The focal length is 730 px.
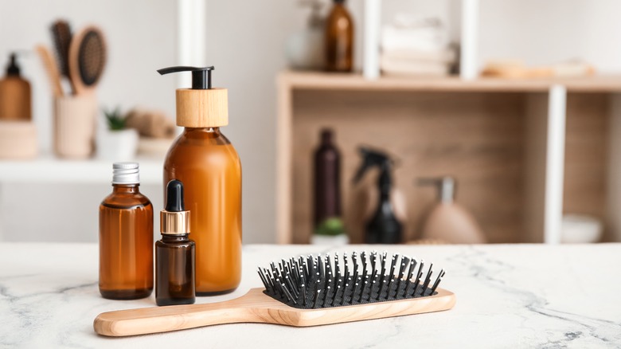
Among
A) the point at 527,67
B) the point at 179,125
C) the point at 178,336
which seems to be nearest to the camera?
the point at 178,336

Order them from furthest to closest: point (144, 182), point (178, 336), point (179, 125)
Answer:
1. point (144, 182)
2. point (179, 125)
3. point (178, 336)

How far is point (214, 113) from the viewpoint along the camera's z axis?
75 cm

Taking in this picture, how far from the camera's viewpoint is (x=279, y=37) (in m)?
2.35

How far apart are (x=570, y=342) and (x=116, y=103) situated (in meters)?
1.98

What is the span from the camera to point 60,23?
71.6 inches

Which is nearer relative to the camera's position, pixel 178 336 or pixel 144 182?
pixel 178 336

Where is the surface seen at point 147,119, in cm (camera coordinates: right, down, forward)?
(-44, -15, 197)

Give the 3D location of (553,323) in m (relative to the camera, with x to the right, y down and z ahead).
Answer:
(0.23, 0.14, 0.69)

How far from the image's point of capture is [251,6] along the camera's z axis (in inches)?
92.3

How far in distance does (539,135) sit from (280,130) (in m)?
0.76

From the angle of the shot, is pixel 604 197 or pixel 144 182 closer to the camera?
pixel 144 182

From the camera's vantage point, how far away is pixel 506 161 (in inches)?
91.7

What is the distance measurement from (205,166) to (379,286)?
21cm

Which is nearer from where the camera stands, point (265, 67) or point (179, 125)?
point (179, 125)

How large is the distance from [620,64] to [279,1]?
3.71 ft

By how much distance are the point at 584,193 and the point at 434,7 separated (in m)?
0.76

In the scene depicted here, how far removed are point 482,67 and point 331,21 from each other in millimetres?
588

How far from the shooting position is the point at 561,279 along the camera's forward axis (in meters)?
0.86

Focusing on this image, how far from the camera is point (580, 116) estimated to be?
7.52ft

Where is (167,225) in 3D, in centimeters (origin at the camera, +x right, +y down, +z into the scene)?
(-14, 5, 69)

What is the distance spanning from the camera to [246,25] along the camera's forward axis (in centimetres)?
235

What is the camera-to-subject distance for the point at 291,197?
7.54 feet
